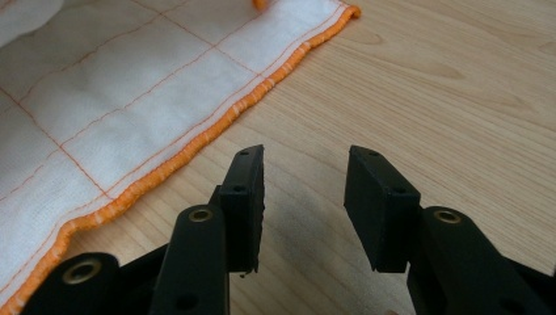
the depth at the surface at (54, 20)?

17.9 centimetres

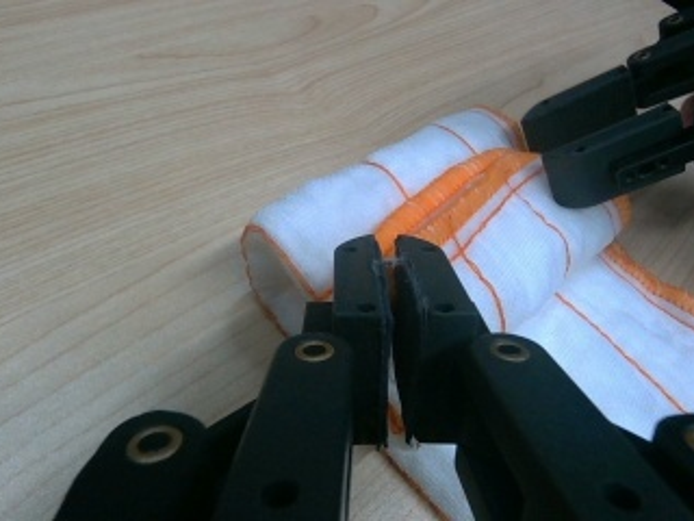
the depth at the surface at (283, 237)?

13.0 centimetres

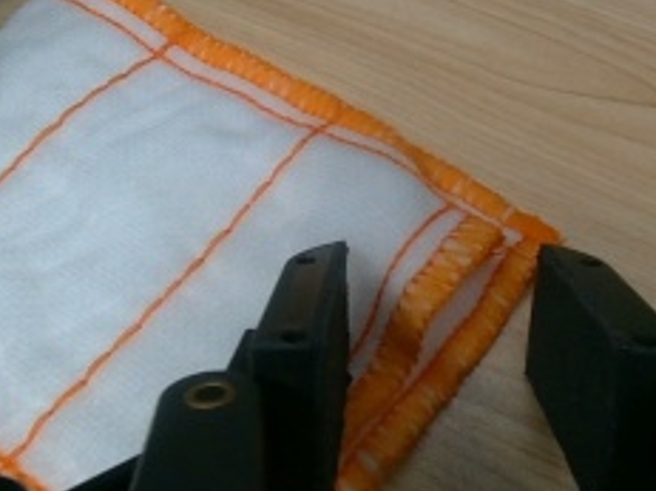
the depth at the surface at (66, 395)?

11.1 centimetres

